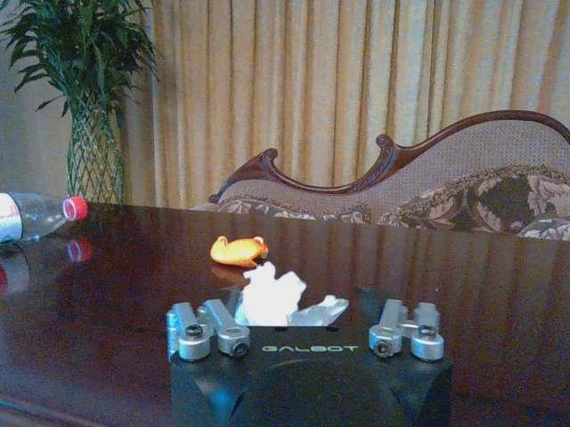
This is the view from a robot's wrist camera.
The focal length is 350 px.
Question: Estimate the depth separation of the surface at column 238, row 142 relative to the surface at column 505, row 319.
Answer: Around 2.18 m, I think.

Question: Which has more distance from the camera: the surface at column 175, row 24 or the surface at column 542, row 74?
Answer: The more distant is the surface at column 175, row 24.

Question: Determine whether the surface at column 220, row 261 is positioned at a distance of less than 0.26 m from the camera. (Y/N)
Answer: N

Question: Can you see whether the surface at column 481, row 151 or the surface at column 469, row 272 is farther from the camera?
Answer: It would be the surface at column 481, row 151.

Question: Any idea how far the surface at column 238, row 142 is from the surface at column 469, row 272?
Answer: Best guess: 2.22 m.

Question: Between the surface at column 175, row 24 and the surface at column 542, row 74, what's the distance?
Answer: It's about 2.27 m.

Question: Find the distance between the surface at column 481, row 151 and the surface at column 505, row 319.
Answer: That's roughly 1.45 m.

